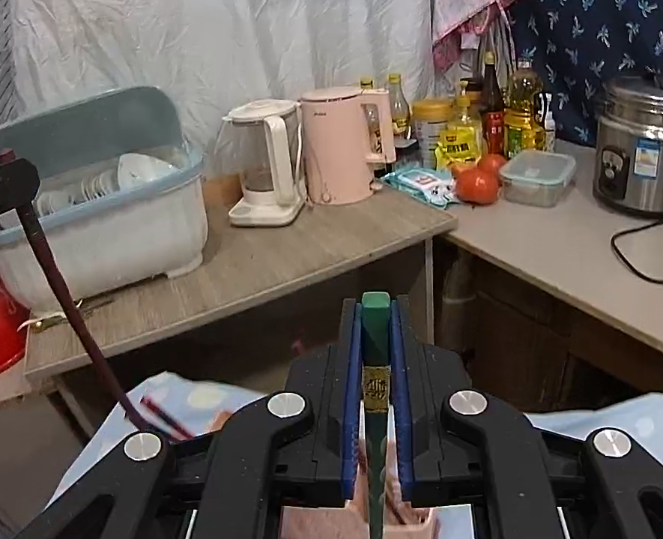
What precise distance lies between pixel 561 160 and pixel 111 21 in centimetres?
101.1

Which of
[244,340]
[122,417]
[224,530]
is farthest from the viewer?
[244,340]

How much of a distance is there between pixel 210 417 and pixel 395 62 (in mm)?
957

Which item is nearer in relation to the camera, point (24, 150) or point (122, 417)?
point (122, 417)

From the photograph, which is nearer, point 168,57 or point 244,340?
point 168,57

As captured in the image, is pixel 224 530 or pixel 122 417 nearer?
pixel 224 530

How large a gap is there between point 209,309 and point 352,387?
633 mm

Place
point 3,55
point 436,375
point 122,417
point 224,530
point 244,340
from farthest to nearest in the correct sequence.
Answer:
point 244,340 → point 3,55 → point 122,417 → point 436,375 → point 224,530

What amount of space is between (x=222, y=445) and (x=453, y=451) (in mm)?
38

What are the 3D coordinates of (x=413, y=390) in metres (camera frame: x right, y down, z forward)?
(0.015, 0.023, 0.086)

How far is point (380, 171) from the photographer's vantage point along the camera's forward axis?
3.557ft

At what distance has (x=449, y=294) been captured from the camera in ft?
3.518

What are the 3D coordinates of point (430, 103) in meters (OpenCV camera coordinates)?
(0.238, -0.400, 1.062)

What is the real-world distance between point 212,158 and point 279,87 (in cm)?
22.3

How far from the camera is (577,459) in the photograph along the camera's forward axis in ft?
0.224

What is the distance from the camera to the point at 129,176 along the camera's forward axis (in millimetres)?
769

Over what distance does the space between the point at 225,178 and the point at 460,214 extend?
0.522 m

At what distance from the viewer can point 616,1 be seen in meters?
0.851

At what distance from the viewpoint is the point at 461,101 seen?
3.365ft

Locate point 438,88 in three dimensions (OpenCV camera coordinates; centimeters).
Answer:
(29.7, -50.5, 120.8)

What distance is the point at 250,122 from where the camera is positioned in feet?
2.804

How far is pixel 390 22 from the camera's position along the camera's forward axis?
1.054 m

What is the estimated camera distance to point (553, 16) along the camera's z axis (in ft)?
3.436
